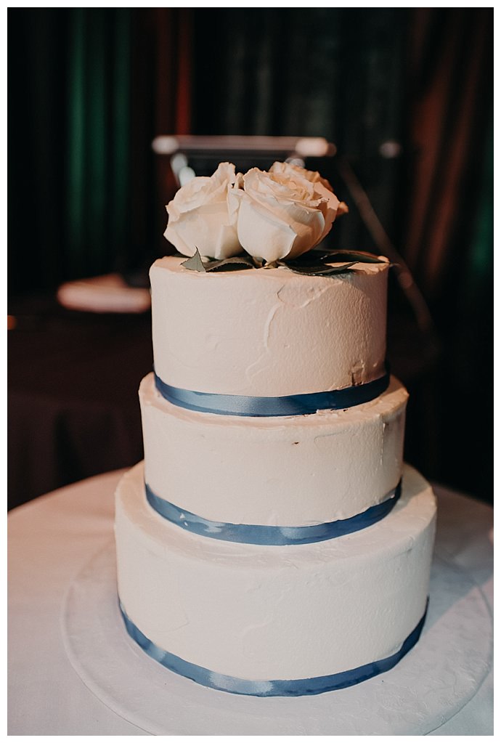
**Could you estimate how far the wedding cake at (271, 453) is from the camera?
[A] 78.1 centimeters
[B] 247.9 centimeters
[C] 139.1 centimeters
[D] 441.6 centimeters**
A

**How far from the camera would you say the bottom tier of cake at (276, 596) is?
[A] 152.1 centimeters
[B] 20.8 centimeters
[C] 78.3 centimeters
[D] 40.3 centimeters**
C

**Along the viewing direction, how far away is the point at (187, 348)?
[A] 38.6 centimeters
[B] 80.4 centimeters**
B

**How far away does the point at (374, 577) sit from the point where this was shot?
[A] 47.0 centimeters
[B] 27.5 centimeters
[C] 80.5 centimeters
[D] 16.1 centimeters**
C

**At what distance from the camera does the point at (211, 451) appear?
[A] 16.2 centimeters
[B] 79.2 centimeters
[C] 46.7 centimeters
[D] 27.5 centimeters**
B

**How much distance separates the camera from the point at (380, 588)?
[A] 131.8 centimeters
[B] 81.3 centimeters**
B

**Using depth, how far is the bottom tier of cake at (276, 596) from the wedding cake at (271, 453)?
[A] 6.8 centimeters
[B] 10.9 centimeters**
B

